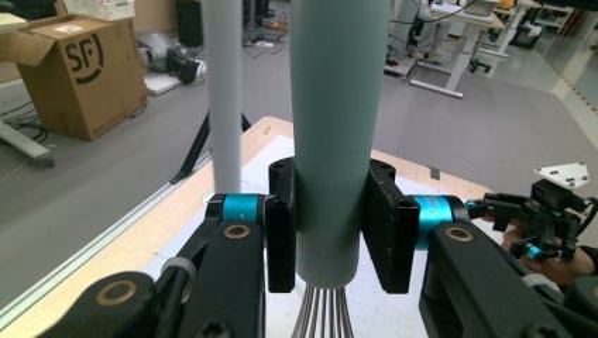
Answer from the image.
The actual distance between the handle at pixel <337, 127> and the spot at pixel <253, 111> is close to 2.04 meters.
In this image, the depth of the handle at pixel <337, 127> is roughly 0.08 meters.
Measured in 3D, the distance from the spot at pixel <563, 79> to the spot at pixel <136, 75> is 4.89 meters.
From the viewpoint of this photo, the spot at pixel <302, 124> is 0.09 meters away.
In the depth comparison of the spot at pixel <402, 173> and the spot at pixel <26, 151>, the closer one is the spot at pixel <402, 173>.
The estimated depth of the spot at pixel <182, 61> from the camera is 2.18 meters.
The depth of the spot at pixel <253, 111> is 2.06 meters.
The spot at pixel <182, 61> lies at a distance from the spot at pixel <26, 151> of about 1.13 meters.
